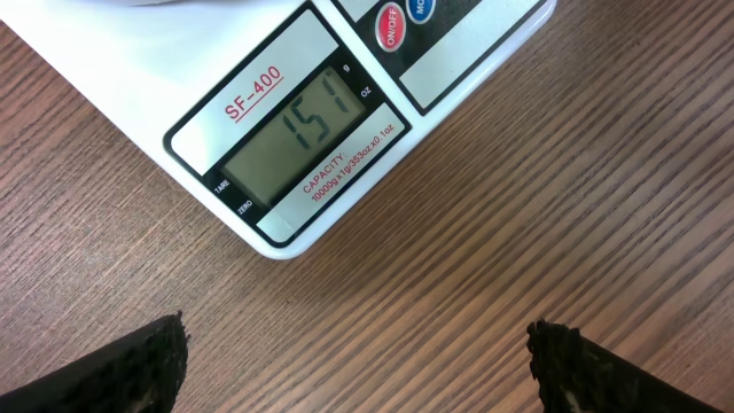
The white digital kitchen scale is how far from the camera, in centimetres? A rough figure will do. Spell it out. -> Thirteen centimetres.
